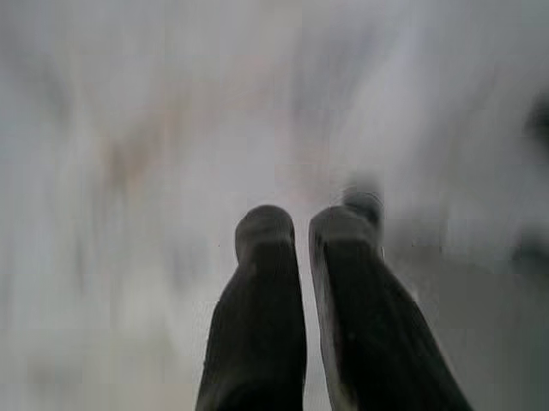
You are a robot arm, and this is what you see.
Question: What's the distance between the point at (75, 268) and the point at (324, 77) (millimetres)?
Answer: 635 millimetres

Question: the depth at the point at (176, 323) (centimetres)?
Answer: 67.3 centimetres

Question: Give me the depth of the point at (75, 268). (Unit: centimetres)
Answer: 73.5 centimetres

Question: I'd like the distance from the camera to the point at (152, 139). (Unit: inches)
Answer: 26.4 inches

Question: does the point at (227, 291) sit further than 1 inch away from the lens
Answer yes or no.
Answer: yes

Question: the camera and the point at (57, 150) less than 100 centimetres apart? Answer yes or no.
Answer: yes

